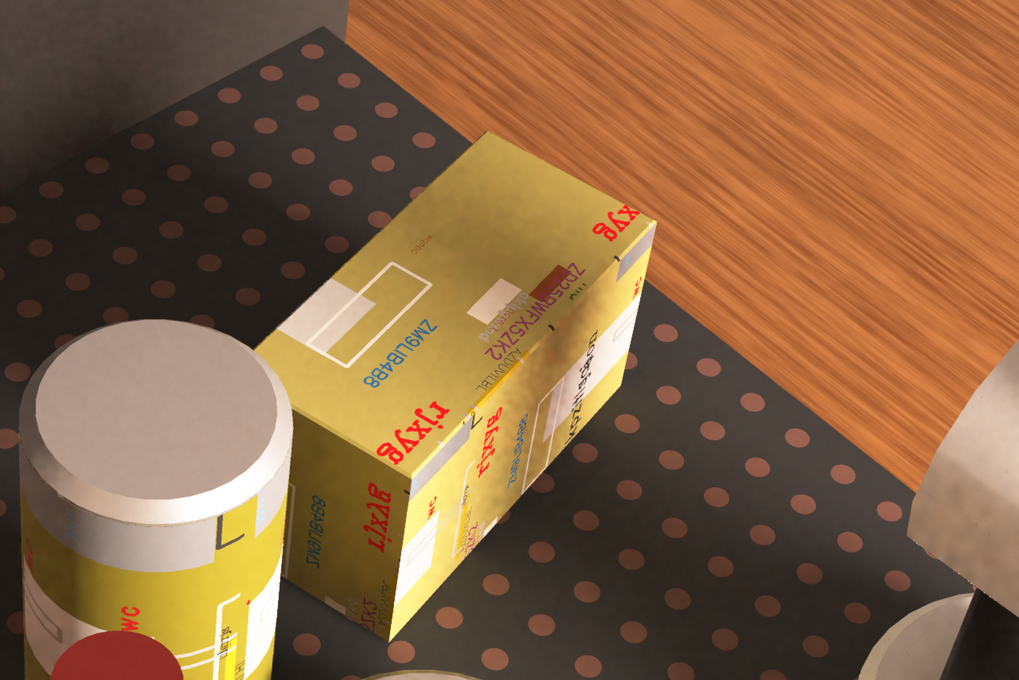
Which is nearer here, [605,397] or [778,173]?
[605,397]

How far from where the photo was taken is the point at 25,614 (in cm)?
68.1

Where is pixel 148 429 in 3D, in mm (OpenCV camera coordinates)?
(-86, 21, 634)

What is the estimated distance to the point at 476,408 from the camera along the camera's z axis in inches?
28.20

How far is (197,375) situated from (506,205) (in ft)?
0.502

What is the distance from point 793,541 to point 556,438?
0.253ft

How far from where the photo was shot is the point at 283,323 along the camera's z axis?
0.729 meters

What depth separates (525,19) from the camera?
206.9 centimetres

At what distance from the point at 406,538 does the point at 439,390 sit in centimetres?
4.1

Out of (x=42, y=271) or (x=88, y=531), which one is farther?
(x=42, y=271)

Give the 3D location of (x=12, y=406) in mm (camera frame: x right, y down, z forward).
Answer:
(-149, 20, 793)

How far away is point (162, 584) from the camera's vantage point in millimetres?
637

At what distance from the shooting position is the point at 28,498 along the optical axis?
25.21 inches

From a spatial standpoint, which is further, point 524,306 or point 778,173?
point 778,173

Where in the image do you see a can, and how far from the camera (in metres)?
(154, 497), 0.620 metres

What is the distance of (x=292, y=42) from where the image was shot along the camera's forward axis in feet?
3.022

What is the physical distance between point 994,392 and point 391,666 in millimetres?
205

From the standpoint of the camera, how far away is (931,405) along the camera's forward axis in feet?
6.028
